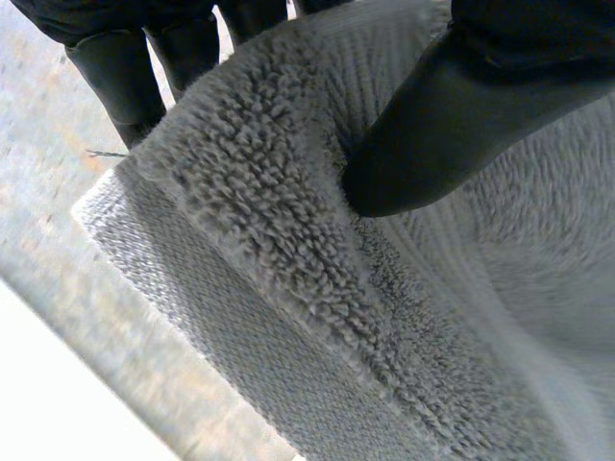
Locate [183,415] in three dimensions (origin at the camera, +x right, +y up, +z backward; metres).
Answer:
(-0.204, -0.296, -0.609)

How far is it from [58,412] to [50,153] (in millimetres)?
389

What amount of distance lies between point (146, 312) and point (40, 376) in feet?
0.563

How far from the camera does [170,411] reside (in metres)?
0.605

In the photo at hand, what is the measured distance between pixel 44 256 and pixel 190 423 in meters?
0.350

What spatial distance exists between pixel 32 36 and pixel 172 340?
0.507 m

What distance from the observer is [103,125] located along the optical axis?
58.5cm

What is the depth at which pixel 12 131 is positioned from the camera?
571 mm

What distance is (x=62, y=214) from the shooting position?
1.923 ft

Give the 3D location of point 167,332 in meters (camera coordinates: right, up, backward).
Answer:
(-0.228, -0.161, -0.609)

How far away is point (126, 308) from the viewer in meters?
0.592

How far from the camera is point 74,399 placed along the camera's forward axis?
55.6 cm

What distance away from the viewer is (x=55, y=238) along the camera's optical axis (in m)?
0.582

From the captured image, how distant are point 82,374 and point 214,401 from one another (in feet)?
0.683

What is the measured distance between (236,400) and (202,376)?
71 millimetres

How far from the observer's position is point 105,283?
0.589 meters

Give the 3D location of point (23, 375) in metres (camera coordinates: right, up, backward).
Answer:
(-0.422, -0.210, -0.554)

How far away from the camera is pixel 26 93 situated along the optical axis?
1.856 ft
